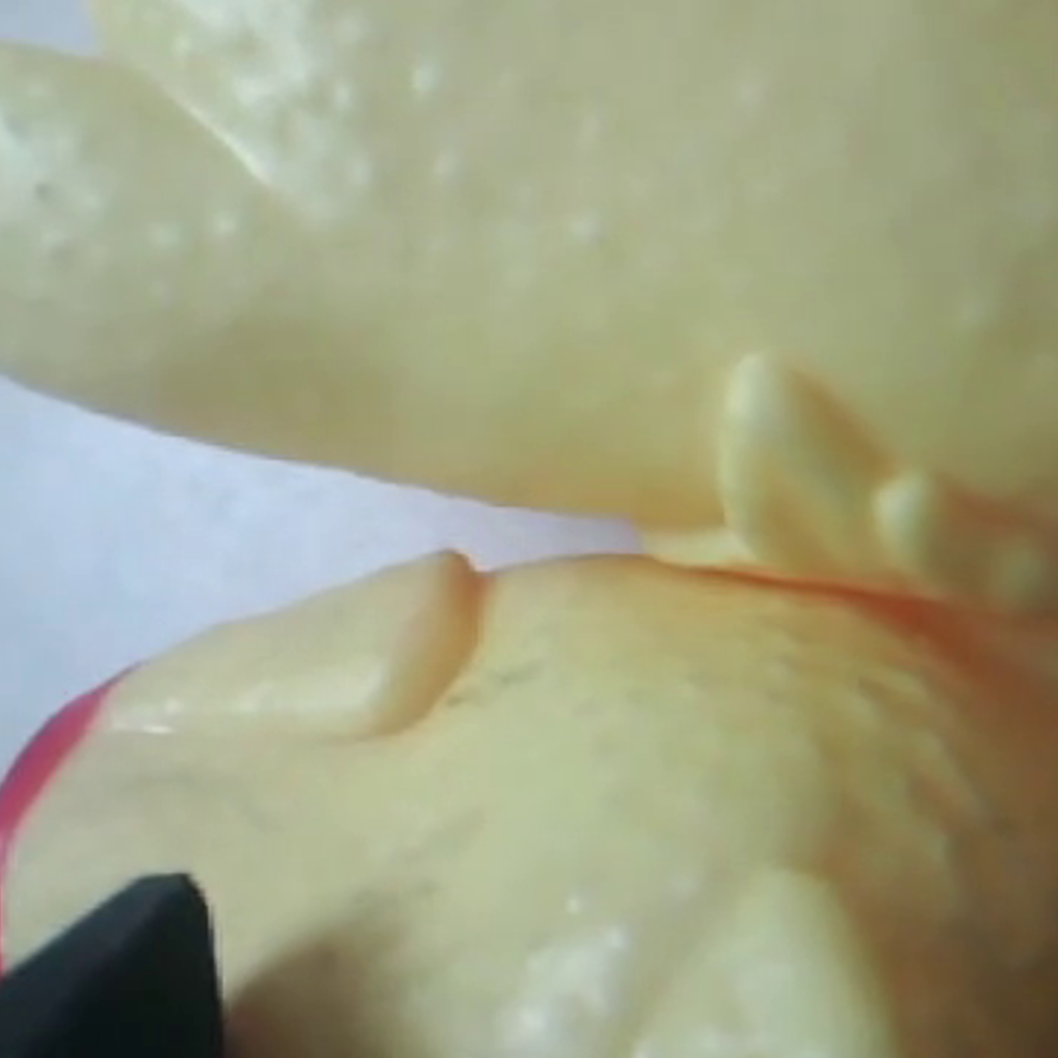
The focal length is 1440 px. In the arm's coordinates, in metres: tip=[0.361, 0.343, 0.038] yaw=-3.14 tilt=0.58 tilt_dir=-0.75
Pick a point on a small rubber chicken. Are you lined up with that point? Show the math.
Small rubber chicken: pixel (986, 274)
Spot straight below the gripper: (665, 969)
Offset right in the image ≈ 0.026 m
Offset up in the image ≈ 0.056 m
Image right, in the arm's axes = (cos(yaw), sin(yaw)) = (cos(-3.14), sin(-3.14)) = (-1.000, -0.002)
Image up, in the arm's axes = (-sin(yaw), cos(yaw)) = (0.002, -1.000)
Move = offset right × image right + offset up × image up = 0.026 × (-1.000, -0.002) + 0.056 × (0.002, -1.000) = (-0.026, -0.056) m
Target = tip + move = (0.361, 0.343) + (-0.026, -0.056) = (0.335, 0.287) m
Distance to move = √((-0.026)² + (-0.056)²) = 0.062 m
Lined up (within 0.02 m)? 0.062 ≥ 0.02, so no
